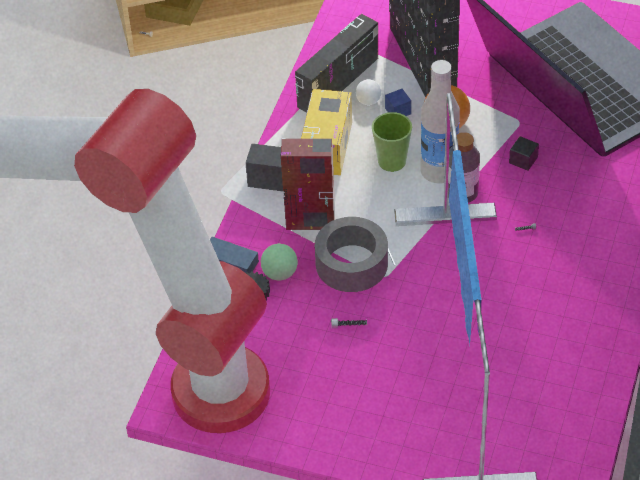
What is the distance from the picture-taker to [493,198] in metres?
2.89

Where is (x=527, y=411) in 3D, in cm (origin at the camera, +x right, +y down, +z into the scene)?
(30.0, 24.8, 262.3)

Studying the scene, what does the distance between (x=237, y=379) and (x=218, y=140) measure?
4.373 ft

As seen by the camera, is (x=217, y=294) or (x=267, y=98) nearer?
(x=217, y=294)

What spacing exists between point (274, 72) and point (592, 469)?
1654mm

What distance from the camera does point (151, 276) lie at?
3612 millimetres

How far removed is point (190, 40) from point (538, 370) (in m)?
1.63

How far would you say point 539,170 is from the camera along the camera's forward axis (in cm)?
292.8

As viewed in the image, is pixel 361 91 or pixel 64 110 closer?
pixel 361 91

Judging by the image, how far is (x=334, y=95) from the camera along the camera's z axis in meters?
2.95

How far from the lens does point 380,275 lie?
2780mm

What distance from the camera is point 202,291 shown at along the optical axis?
2439 mm

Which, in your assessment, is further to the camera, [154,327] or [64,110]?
[64,110]

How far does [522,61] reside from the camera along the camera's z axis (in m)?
2.95

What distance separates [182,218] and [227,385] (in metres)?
0.32

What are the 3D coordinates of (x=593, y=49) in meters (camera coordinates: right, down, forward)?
(0.466, -0.325, 3.089)

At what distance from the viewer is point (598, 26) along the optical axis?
3.12m
